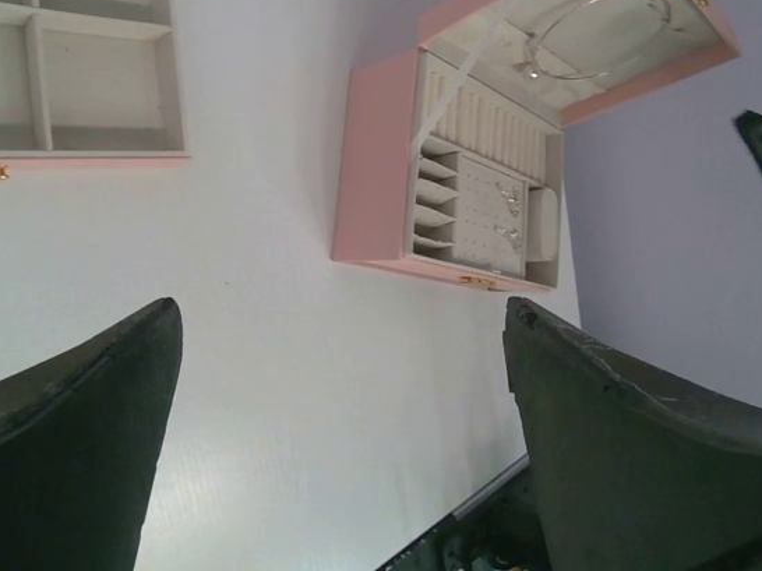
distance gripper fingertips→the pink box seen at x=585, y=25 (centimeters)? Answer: 43.8
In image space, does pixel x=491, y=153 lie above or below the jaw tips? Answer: above
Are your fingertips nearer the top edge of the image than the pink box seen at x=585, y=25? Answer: no
